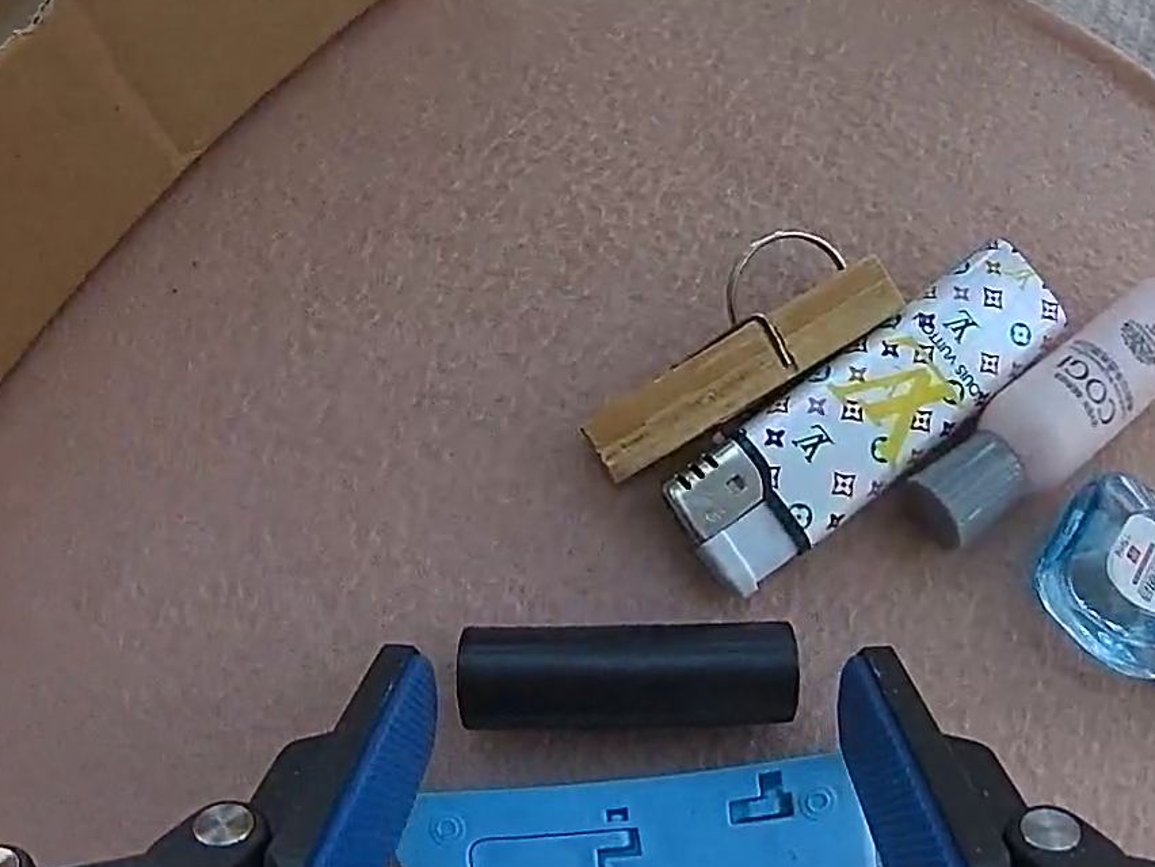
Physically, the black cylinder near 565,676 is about 51 millimeters in length.
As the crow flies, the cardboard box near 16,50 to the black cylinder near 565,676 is 140 millimeters.
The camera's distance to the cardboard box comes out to 102 millimeters.
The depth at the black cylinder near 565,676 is 121 millimeters.
